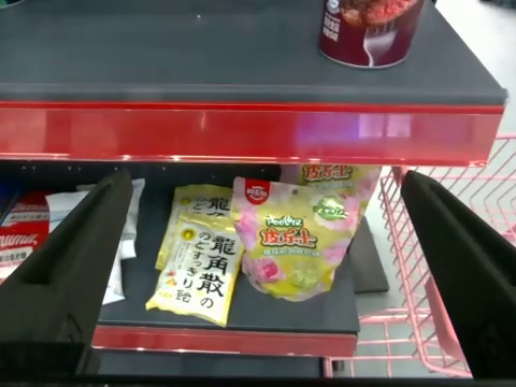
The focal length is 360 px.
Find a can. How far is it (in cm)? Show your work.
Pixel: (370, 26)
Opposite edges: (320, 34), (413, 34)
Size in pixels = 413 - 320 = 93 px
True size ~ 6.0 cm
Depth = focal length * true size / size in pixels = 360 * 6.0 / 93 = 23.2 cm
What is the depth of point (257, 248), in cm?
52.1
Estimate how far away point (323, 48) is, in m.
0.256
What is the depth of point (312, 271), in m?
0.524
